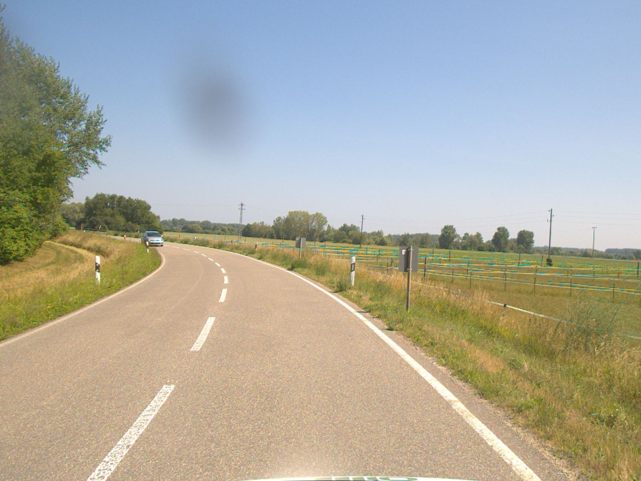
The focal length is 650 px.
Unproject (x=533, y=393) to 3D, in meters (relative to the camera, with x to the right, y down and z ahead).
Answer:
(2.14, 1.47, 6.49)

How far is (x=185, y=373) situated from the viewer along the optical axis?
7.43 meters

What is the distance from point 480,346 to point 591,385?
6.11 ft

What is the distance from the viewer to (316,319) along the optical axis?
12.2 m

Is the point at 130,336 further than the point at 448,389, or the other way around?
the point at 130,336

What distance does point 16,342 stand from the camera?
9.86 meters

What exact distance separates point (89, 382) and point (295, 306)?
750 cm

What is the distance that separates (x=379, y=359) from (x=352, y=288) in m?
10.2

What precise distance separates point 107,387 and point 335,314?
6715mm

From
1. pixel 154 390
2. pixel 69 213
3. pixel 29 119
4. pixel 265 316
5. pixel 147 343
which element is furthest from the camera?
pixel 69 213

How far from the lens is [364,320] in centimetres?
1194

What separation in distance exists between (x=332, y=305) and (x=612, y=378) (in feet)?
25.3

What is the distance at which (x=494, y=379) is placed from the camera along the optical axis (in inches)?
276

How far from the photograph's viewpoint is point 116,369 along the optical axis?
760cm

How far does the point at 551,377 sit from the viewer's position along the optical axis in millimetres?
7317

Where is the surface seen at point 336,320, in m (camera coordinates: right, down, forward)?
(0.30, 1.42, 11.96)

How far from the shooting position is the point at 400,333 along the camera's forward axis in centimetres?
1056

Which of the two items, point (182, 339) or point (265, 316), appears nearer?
point (182, 339)

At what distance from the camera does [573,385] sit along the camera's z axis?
6.86 metres

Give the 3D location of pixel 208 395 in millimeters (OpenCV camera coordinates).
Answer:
(-1109, 1473, 6473)

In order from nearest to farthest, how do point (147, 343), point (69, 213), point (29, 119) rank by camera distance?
point (147, 343)
point (29, 119)
point (69, 213)

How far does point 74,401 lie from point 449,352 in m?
4.66

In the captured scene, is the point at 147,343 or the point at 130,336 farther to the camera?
the point at 130,336
